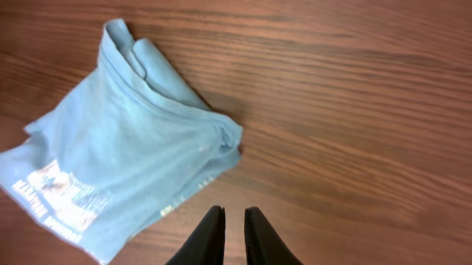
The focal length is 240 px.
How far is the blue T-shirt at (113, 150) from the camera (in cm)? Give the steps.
Actual size ~ 17.9 cm
Endpoints: (61, 102), (174, 207)
Size in pixels = sqrt((174 - 61)**2 + (207 - 102)**2) = 154 px
Distance = focal length * actual size / size in pixels = 240 * 17.9 / 154 = 27.9 cm
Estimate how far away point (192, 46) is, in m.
0.270
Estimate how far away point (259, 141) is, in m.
0.286
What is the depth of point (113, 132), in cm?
25.4
